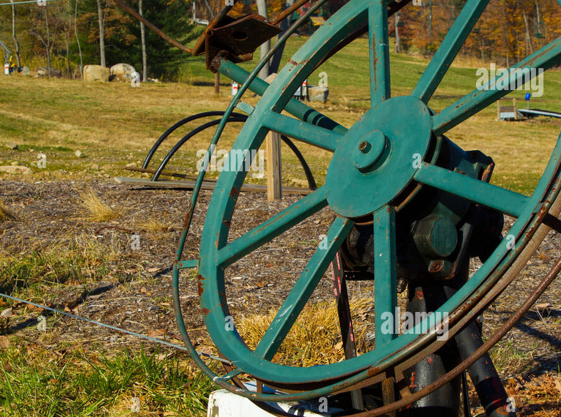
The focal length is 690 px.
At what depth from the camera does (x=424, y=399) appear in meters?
2.60

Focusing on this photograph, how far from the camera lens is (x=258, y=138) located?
2.80m

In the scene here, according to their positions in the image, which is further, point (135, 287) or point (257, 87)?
point (135, 287)

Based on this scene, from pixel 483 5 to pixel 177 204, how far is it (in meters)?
6.47

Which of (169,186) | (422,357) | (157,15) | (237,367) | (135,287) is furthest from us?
(157,15)

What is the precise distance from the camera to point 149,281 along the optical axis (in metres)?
5.91

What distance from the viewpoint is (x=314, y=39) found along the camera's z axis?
2776 mm

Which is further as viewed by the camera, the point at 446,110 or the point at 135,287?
the point at 135,287

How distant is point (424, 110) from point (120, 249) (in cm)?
484

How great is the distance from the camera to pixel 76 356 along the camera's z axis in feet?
15.2

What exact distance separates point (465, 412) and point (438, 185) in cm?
115

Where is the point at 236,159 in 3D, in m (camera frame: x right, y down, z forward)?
(-0.18, -0.20, 2.76)

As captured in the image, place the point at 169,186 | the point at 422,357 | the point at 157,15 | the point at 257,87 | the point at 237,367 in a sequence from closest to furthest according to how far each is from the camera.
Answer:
the point at 422,357 < the point at 237,367 < the point at 257,87 < the point at 169,186 < the point at 157,15

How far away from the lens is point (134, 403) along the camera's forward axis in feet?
12.9

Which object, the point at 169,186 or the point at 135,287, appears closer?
the point at 135,287

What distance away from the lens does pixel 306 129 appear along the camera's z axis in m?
2.77

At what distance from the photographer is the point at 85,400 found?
3.96 m

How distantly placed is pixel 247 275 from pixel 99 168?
7.49 meters

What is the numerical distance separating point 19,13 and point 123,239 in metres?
33.7

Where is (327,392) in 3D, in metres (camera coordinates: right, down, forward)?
(0.14, 0.56, 2.11)

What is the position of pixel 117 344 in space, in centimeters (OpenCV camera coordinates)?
(-115, 96, 479)

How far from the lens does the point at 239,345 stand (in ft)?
8.34

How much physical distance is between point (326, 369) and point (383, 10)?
132 centimetres
